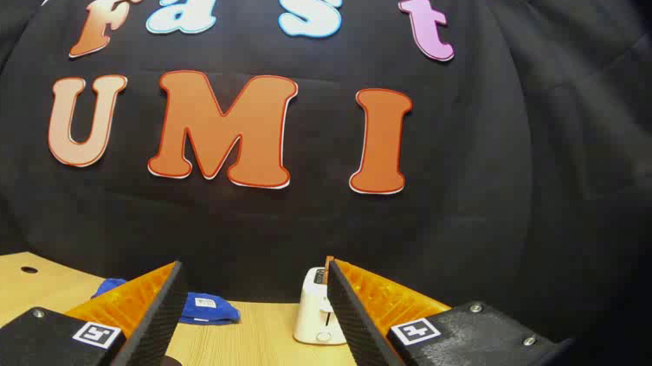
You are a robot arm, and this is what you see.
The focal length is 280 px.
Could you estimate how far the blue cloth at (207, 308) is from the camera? ~515 mm.
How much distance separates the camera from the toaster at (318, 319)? ~440 mm.
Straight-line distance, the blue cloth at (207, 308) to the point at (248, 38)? ~760 mm.
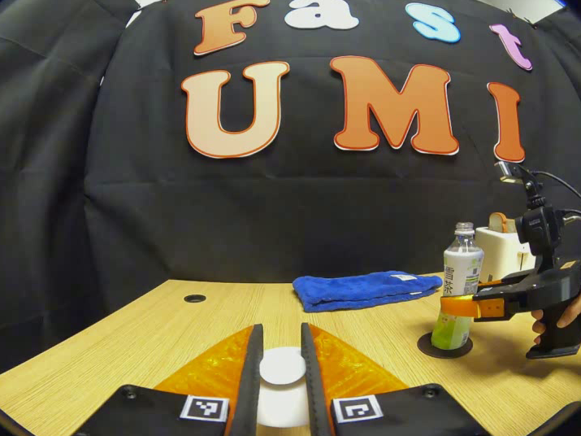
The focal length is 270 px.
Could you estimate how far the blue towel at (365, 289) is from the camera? ~570 mm.
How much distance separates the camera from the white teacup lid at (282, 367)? ~98 mm.
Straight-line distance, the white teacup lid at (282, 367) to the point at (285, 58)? ~805 mm.
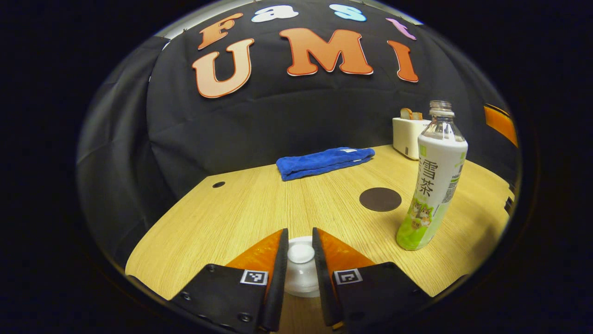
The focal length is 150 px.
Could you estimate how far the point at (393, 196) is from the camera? ~285 mm.
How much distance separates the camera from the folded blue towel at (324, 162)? ~524 mm.
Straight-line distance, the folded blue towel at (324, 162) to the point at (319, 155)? ~75 mm.
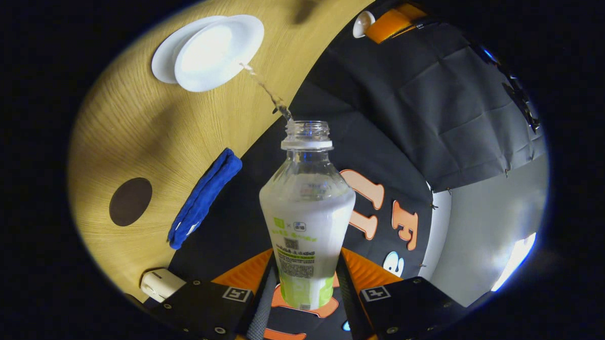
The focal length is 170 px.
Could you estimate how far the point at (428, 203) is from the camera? ~948 mm.
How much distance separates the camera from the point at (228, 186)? ~500 mm.
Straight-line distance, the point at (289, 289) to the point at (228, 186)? ~464 mm.
